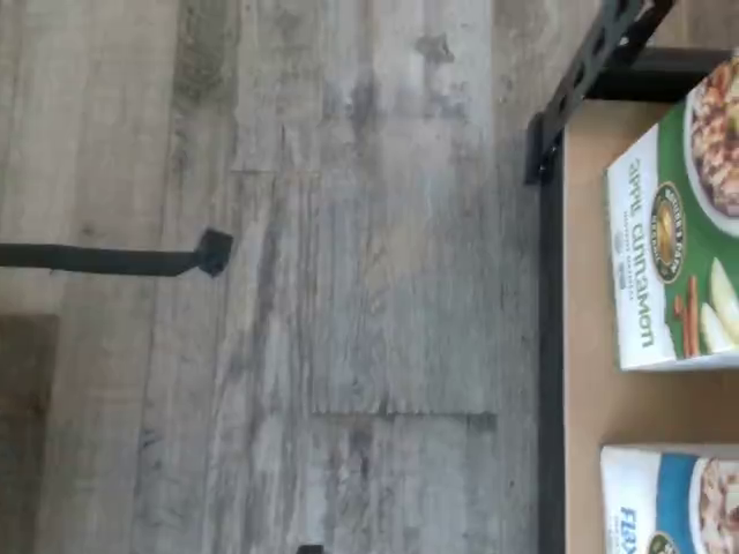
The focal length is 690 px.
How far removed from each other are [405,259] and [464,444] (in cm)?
13.9

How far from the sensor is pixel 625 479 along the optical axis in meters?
0.363

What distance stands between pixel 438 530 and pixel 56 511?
260 mm

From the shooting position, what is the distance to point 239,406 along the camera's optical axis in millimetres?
489

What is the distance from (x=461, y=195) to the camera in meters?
0.520

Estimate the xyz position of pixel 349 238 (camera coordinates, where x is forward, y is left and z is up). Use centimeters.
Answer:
(51.4, 2.2, 3.8)

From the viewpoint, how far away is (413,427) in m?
0.486

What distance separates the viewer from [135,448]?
48.4 cm

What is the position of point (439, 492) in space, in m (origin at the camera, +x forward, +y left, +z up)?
(0.478, -0.041, -0.139)

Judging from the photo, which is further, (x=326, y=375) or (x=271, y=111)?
(x=271, y=111)

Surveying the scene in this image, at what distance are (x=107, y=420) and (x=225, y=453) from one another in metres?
0.086

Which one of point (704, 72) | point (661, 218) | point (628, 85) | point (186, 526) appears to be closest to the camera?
point (661, 218)

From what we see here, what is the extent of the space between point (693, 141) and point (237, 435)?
0.339 meters

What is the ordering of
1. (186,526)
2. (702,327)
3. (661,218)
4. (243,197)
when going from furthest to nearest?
(243,197) > (186,526) > (661,218) > (702,327)

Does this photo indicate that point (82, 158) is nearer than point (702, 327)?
No

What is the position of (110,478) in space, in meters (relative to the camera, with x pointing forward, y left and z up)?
(0.481, 0.184, -0.129)

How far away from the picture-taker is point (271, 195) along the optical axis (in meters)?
0.521

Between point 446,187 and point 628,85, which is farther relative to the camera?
point 446,187

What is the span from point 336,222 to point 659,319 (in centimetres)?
24.6

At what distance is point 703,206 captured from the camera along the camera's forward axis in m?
0.310

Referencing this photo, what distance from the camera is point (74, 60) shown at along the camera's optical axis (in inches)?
21.38

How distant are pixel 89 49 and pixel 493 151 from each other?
32.3 cm

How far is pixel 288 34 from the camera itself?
0.546m
